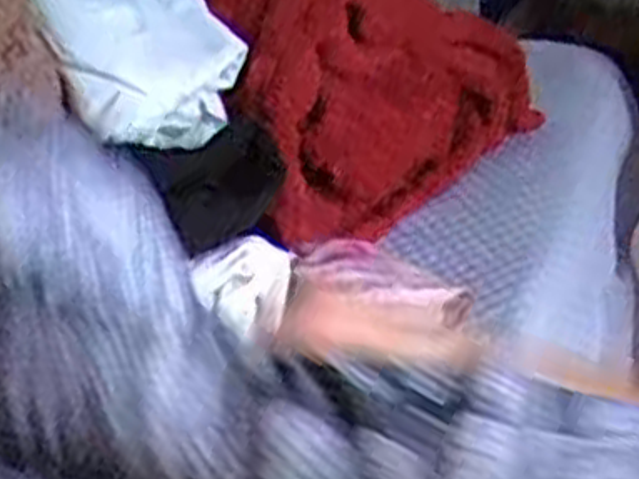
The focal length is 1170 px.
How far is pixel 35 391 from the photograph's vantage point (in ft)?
0.951

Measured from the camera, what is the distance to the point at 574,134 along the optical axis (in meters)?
1.168

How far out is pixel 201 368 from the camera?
277 mm

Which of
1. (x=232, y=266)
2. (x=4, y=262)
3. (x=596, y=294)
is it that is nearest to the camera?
(x=4, y=262)

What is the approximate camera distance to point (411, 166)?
1.077m

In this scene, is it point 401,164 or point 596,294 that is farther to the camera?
point 596,294

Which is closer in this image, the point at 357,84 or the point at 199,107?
the point at 199,107

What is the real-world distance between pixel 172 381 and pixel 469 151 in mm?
898

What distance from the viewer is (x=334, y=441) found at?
253 millimetres

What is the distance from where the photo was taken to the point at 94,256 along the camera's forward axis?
12.39 inches

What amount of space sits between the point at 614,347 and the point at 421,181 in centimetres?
39.2

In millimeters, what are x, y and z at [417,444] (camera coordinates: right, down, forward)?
(20, 42, 247)

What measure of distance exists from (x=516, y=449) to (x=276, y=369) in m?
0.061

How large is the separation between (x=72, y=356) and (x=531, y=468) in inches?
4.52

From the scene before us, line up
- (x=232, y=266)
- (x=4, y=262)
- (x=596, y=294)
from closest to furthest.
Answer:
(x=4, y=262) < (x=232, y=266) < (x=596, y=294)

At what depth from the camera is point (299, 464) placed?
255 millimetres

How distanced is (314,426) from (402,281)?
24.07 inches

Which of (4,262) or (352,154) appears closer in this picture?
(4,262)

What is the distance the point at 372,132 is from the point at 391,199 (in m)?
0.065

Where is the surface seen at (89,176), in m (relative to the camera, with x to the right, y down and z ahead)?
(-0.068, -0.019, 0.344)

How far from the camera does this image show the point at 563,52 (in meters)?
1.146

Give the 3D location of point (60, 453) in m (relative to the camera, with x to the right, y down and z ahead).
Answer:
(-0.063, 0.052, 0.288)

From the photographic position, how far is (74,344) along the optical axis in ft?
0.941
